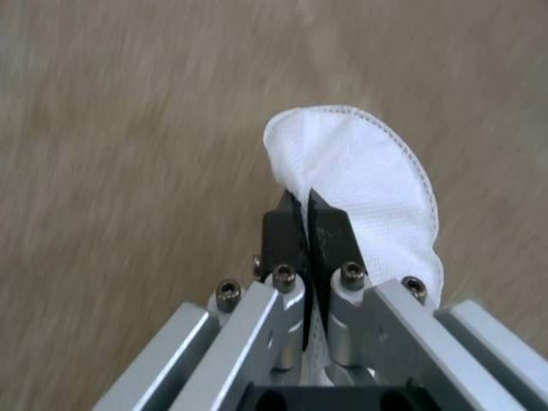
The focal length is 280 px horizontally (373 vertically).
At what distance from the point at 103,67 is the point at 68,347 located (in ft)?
0.682

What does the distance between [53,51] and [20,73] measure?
1.40 inches

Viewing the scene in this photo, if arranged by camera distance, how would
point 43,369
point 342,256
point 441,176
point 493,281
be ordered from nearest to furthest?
1. point 342,256
2. point 43,369
3. point 493,281
4. point 441,176

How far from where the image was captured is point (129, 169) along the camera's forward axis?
21.5 centimetres

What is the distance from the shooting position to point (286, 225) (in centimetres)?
11.4

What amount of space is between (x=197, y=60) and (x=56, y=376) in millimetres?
237

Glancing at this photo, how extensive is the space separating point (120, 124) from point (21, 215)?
8.7 centimetres

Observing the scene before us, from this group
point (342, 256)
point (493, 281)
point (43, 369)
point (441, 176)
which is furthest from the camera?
point (441, 176)

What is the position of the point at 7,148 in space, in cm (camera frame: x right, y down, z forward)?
(-19.8, -3.2, 20.4)

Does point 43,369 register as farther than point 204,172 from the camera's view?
No

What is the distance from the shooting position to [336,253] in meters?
0.102

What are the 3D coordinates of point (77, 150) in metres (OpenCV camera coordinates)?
(-0.154, -0.032, 0.215)

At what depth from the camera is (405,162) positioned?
0.521ft

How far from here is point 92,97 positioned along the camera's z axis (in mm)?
247

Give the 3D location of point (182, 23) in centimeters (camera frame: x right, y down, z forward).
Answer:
(-9.5, -14.2, 28.6)

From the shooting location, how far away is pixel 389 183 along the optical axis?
0.502 feet

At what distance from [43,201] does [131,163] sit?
5.9cm

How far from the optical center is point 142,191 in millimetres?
207

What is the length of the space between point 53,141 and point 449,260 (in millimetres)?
326

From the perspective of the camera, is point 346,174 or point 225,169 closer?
point 346,174

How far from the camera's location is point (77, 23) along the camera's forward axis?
0.957ft

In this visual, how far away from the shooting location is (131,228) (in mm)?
191
